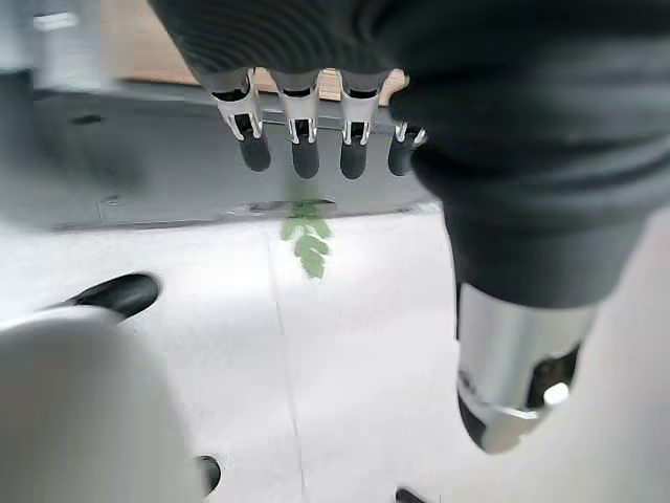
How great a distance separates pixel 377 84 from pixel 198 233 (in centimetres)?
54.0

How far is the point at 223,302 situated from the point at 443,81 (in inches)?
23.26

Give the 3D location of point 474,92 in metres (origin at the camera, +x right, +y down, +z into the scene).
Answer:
(0.020, -0.027, 0.050)

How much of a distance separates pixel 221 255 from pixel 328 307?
232 millimetres

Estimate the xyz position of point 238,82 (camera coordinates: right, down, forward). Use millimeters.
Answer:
(-36, -65, 113)

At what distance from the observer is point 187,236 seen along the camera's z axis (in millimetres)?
584

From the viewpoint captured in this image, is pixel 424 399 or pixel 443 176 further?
pixel 424 399

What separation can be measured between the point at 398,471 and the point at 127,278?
2.029 feet

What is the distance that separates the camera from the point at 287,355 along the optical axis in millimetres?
621

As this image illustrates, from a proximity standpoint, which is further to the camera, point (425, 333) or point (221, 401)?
point (425, 333)

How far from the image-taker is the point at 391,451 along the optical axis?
67.2 cm

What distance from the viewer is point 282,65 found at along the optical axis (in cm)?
7.8

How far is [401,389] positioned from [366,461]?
0.521 feet

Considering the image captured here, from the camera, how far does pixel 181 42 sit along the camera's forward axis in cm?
7.9

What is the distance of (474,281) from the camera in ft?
0.229

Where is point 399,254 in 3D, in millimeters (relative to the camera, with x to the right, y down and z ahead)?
(140, -40, 801)

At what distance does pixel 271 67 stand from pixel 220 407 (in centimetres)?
58.5

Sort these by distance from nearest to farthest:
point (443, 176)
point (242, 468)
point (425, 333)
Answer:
point (443, 176) < point (242, 468) < point (425, 333)

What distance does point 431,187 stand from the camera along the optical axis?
0.069 metres

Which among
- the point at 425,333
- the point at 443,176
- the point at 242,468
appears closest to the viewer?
the point at 443,176

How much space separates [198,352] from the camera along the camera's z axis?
557 mm

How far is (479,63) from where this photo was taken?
0.048 m

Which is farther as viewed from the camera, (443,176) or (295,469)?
(295,469)
